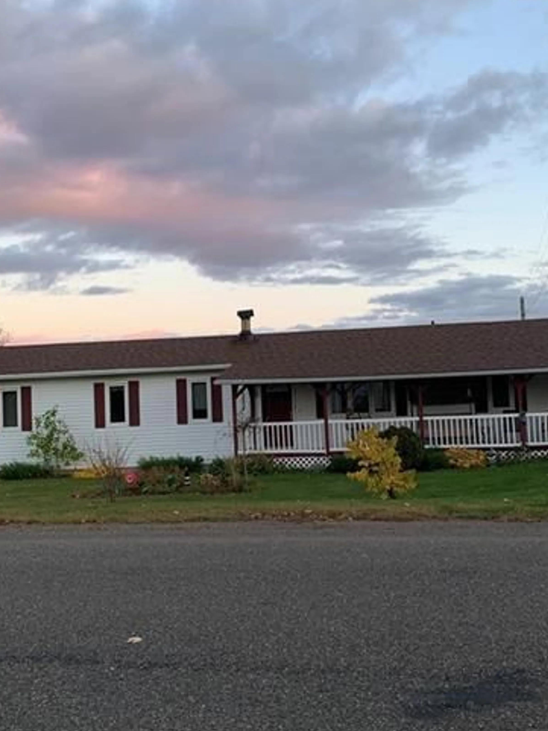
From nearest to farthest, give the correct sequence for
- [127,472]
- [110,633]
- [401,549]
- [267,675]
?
[267,675]
[110,633]
[401,549]
[127,472]

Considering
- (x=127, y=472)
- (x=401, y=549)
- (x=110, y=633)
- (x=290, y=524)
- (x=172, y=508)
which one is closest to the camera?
(x=110, y=633)

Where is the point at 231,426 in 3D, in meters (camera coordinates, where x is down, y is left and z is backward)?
(1.97, 1.37, -31.03)

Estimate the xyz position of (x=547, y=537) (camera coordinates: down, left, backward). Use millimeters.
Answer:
(1862, -2965, -10203)

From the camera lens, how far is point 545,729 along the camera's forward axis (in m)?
4.47

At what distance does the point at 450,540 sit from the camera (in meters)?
10.2

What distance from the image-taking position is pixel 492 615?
6.67 metres

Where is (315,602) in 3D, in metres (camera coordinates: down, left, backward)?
(1.81, -0.32, -7.28)

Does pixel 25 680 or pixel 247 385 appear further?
pixel 247 385

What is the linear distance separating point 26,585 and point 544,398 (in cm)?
2436

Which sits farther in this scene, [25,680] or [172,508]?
[172,508]

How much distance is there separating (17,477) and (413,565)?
23.7 m

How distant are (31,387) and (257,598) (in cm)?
2643

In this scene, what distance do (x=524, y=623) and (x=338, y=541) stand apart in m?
4.21

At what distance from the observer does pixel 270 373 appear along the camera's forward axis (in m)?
29.3

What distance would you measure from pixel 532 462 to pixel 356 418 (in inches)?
262

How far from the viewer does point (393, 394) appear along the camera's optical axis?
1224 inches

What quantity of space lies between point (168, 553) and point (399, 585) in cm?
311

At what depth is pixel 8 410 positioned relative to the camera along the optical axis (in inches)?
1294

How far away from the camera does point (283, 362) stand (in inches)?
1199

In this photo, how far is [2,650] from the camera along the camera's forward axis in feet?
20.8

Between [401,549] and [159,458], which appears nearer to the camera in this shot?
[401,549]

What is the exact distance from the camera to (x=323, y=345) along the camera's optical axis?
106 feet
